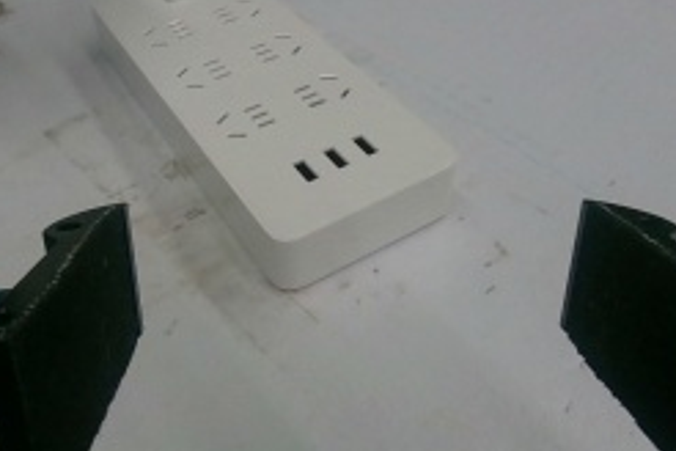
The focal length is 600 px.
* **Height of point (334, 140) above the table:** 1.2 inches
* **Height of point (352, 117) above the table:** 1.2 inches
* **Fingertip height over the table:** 3.7 inches
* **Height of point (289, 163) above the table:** 1.2 inches
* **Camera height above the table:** 7.4 inches
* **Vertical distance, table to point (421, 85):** 0.0 inches
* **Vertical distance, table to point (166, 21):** 1.2 inches
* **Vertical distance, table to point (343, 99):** 1.2 inches
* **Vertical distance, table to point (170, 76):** 1.1 inches
